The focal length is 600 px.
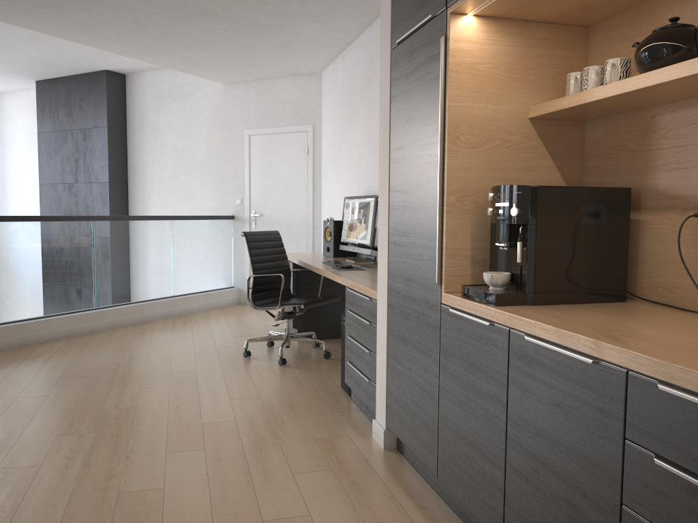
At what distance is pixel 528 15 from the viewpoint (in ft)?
7.27

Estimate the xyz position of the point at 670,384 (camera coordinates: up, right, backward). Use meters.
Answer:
(-0.25, 0.66, -1.24)

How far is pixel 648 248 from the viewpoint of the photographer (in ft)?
6.80

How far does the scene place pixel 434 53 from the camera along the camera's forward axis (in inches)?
91.5

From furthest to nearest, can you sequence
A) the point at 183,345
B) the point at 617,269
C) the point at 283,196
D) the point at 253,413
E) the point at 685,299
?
the point at 283,196, the point at 183,345, the point at 253,413, the point at 617,269, the point at 685,299

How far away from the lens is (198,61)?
6.28 meters

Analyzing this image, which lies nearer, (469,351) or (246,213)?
(469,351)

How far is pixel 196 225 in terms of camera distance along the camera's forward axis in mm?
6939

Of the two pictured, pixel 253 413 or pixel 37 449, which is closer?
pixel 37 449

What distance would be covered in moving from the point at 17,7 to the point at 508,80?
13.5 feet

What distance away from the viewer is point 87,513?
7.53 feet

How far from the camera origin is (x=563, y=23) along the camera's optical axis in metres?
2.31

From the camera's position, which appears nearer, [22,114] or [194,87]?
[194,87]

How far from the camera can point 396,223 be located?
9.06ft

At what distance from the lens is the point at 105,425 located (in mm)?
3232

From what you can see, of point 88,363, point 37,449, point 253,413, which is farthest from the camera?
point 88,363

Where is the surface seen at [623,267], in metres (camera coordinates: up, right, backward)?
(-0.02, 0.93, -2.06)

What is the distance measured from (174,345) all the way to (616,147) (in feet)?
13.2

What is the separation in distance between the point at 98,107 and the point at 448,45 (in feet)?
23.2

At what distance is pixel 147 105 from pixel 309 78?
257 cm

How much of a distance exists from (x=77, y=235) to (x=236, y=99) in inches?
107

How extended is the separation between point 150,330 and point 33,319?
102 centimetres

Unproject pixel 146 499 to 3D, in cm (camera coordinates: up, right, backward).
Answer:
(-95, -81, -241)
